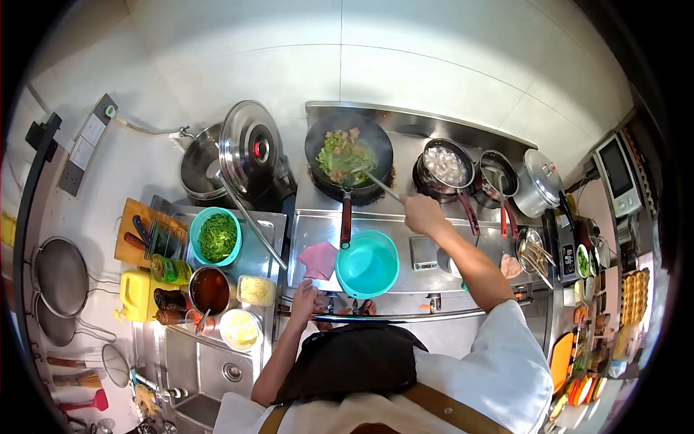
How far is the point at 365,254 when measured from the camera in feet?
2.683

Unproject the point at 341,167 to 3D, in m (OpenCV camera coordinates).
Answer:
(0.013, -0.197, 0.843)

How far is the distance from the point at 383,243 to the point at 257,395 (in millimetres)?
637

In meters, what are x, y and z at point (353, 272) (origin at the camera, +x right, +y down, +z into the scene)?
(0.060, 0.197, 0.807)

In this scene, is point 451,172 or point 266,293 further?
point 451,172

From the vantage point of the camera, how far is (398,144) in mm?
942

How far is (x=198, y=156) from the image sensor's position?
0.884 meters

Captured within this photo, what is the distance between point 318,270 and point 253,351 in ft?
1.311

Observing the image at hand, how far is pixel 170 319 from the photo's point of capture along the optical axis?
553 millimetres

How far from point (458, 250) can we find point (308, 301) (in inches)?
15.42

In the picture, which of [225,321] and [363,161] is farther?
[363,161]

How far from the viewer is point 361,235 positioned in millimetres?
829

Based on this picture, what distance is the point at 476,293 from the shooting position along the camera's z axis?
372 millimetres

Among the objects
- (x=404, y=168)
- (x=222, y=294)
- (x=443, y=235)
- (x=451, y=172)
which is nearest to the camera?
(x=443, y=235)

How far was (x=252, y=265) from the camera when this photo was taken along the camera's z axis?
2.549ft

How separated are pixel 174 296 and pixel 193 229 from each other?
266 millimetres

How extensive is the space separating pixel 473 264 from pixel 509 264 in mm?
697

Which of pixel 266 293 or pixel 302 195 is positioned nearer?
pixel 266 293

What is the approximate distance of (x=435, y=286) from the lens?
0.808 metres

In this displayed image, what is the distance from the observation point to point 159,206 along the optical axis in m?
0.791

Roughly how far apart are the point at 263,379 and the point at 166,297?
1.407 feet

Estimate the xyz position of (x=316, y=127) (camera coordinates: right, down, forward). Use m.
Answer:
(-0.080, -0.350, 0.795)

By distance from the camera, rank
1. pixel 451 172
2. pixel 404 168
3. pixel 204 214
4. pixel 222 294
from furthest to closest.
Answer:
1. pixel 404 168
2. pixel 451 172
3. pixel 204 214
4. pixel 222 294
